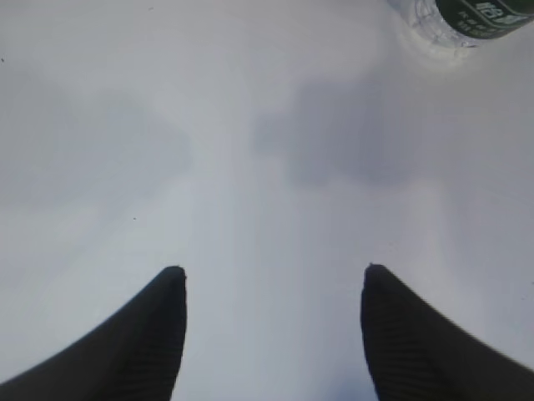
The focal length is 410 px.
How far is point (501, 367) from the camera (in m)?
0.071
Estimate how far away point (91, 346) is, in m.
0.078
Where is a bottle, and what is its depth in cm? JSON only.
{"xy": [449, 22], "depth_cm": 22.8}
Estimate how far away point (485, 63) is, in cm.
26.0
